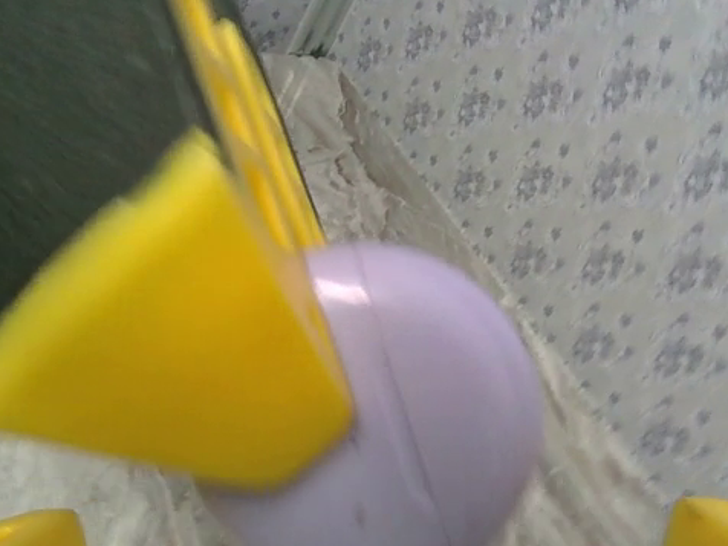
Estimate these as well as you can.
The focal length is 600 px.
**What's the 3D distance the surface at column 719, row 340 to the surface at column 292, row 337 in centimetres? A rough figure will do. Tell me briefly.**
The distance is about 58 cm.

**For this image, determine the depth of the surface at column 369, row 129. (Unit: centimetres) A rough figure will do. Tell me briefly.**
About 75 cm from the camera.

**Between the surface at column 8, row 0 and the surface at column 574, row 132, which is further from where the shot was taken? Tell me briefly.**
The surface at column 574, row 132, by depth.

**Give the depth of the surface at column 233, row 239 relative to the camera. (Unit: centimetres) A rough figure will do. Tell me briefly.**
Depth: 6 cm.

**Is it the case that the surface at column 719, row 340 lies farther from the camera than the surface at column 262, row 311? Write 1 for yes and 0 for no.**
1

**For the log: distance between the surface at column 574, row 132 and the surface at column 369, row 129 in centimetres? A rough figure will do. Tell me briefly.**
Close to 25 cm.

